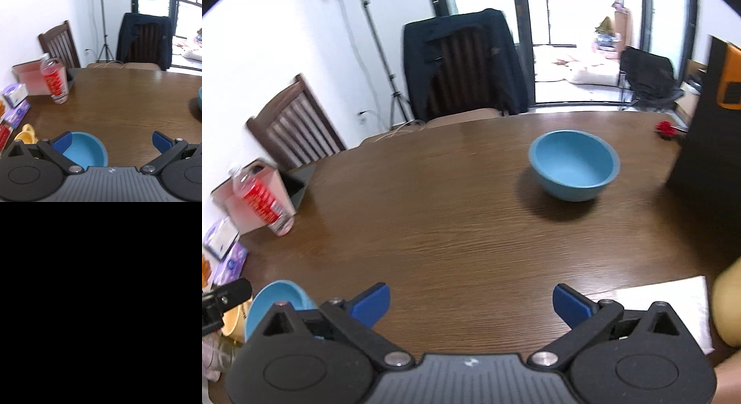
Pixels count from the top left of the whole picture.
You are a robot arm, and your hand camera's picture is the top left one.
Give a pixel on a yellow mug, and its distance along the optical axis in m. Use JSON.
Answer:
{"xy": [26, 136], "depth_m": 0.380}

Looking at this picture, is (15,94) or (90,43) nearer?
(15,94)

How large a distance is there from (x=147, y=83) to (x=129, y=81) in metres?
0.09

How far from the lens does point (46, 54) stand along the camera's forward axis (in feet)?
1.33

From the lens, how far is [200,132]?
35.7 centimetres

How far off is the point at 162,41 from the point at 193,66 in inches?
61.12

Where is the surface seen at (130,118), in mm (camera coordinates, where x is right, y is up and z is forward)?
(109, -65, 453)

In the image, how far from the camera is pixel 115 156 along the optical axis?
36.3 centimetres

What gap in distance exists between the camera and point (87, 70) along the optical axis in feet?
2.33

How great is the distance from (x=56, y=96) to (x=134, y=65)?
888 millimetres

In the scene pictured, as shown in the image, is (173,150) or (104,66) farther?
(104,66)

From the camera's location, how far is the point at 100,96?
55.1 cm

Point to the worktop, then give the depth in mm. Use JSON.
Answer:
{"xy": [129, 106], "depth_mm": 492}

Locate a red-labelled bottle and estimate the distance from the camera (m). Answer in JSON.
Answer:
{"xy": [53, 80], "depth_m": 0.458}

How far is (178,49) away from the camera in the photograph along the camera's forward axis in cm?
247.6

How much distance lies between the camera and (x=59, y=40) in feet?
3.03

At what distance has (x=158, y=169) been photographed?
5.6 cm

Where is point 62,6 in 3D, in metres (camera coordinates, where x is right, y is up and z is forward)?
(-0.372, 0.860, 0.874)

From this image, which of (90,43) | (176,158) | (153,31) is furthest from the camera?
(90,43)

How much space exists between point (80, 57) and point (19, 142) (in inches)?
58.85
